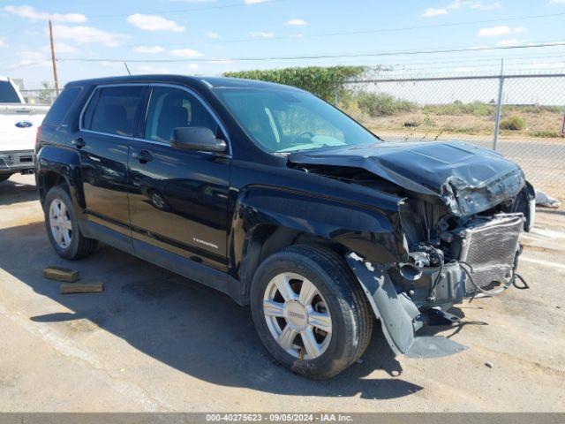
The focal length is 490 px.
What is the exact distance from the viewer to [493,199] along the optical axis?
3.31 metres

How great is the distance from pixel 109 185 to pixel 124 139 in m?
0.47

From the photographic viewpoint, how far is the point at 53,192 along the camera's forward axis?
5.37m

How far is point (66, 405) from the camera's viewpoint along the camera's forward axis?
2904 millimetres

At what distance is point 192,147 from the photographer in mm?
3510

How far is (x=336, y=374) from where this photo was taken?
307 cm

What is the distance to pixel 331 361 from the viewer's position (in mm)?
3010

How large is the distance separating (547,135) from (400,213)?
726 inches

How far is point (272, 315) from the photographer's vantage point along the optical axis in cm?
329

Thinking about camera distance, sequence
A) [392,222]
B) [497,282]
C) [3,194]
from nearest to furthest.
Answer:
[392,222]
[497,282]
[3,194]

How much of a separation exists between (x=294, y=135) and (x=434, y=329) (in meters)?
1.87

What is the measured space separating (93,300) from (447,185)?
3194mm

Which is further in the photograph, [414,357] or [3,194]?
[3,194]

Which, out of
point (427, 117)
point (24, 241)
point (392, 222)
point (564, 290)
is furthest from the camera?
point (427, 117)

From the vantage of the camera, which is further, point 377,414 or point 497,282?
point 497,282

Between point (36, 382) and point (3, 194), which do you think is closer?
point (36, 382)

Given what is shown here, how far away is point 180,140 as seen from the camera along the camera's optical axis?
346 centimetres

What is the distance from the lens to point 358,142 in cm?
424

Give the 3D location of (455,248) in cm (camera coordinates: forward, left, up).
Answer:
(315, -112, -24)

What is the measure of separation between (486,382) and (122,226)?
3256mm

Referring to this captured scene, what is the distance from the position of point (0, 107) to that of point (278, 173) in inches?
303

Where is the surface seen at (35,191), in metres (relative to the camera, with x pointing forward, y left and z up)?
(9.66, 4.88, 0.41)

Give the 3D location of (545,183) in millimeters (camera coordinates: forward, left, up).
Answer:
(9914, -5328, 582)
